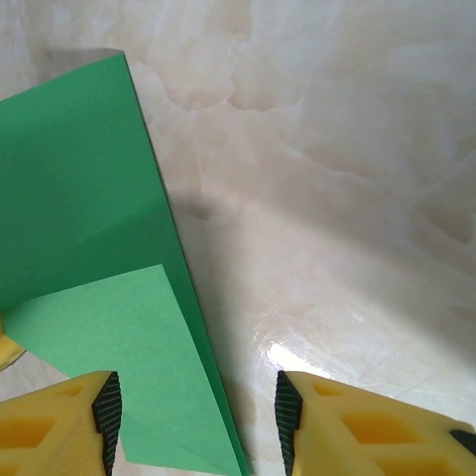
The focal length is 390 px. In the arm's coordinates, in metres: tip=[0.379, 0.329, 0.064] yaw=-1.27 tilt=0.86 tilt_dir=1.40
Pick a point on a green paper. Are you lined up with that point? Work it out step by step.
Green paper: at (62, 208)
Spot straight below the gripper: (307, 338)
Gap right in the image ≈ -0.103 m
Gap up in the image ≈ 0.041 m
Image right, in the arm's axes = (cos(yaw), sin(yaw)) = (cos(-1.27), sin(-1.27)) = (0.296, -0.955)
Image up, in the arm's axes = (-sin(yaw), cos(yaw)) = (0.955, 0.296)
Move = gap right × image right + gap up × image up = -0.103 × (0.296, -0.955) + 0.041 × (0.955, 0.296) = (0.009, 0.111) m
New position = tip + move = (0.379, 0.329) + (0.009, 0.111) = (0.388, 0.440) m
Distance to move = √(0.009² + 0.111²) = 0.111 m
Lined up (within 0.02 m)? 0.111 ≥ 0.02, so no
